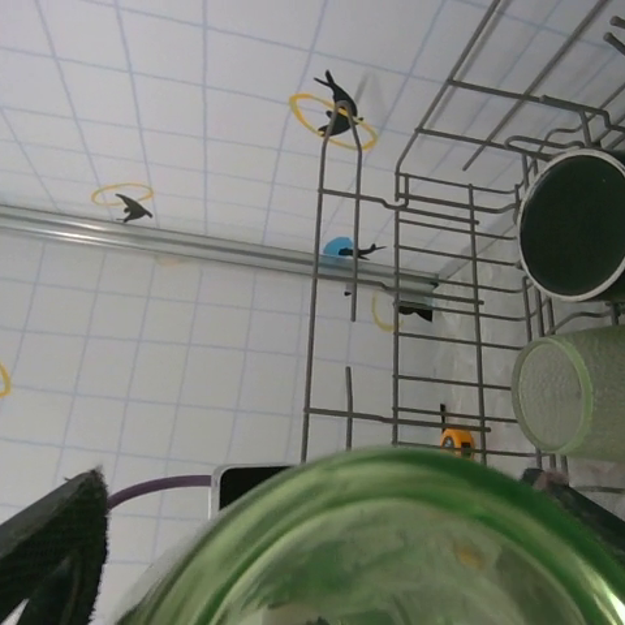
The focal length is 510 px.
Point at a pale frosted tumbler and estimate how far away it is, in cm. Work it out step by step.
Position in the image: (620, 391)
Endpoints: (611, 327), (611, 461)
Size in pixels = 461 - 327 = 134 px
Actual size ≈ 6.4 cm
Depth = focal length * actual size / size in pixels = 510 * 6.4 / 134 = 24.4 cm
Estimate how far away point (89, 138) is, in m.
0.593
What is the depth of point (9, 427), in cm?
70.8
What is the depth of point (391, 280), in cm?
84.4
